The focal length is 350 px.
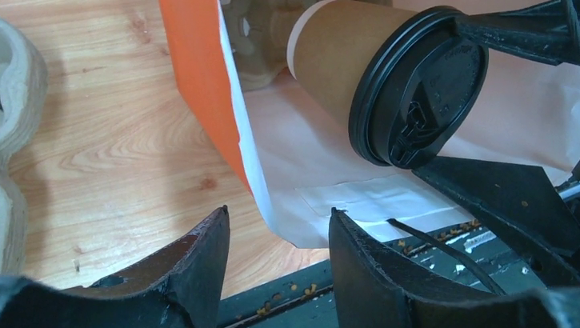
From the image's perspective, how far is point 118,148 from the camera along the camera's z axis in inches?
12.83

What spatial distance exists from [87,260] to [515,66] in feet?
1.219

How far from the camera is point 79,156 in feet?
1.031

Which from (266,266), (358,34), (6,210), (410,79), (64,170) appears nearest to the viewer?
(410,79)

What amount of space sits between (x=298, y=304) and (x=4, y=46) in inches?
13.67

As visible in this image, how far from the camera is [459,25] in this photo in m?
0.158

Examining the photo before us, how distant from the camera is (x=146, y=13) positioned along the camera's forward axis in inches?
13.77

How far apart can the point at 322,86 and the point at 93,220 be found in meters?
0.246

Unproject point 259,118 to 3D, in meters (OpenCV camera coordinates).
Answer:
(-0.029, -0.043, 0.325)

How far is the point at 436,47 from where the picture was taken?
15.9 centimetres

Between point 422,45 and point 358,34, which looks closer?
point 422,45

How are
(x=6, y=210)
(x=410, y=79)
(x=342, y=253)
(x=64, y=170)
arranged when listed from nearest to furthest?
(x=342, y=253) < (x=410, y=79) < (x=6, y=210) < (x=64, y=170)

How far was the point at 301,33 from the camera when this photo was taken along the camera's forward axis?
22.5 centimetres

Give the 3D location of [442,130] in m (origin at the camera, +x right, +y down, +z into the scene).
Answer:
(0.089, -0.020, 0.203)

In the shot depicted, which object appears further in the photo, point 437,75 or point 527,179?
point 527,179

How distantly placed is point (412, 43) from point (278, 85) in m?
0.199

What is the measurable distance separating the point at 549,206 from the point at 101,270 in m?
0.342

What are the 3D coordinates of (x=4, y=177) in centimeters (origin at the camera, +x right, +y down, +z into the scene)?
(-21.0, 1.0, 24.7)

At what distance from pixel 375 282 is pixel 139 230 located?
29.8 cm

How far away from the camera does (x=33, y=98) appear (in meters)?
0.250

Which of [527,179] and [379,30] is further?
[527,179]

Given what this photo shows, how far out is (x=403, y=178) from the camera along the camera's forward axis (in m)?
0.236

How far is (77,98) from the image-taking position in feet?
1.048
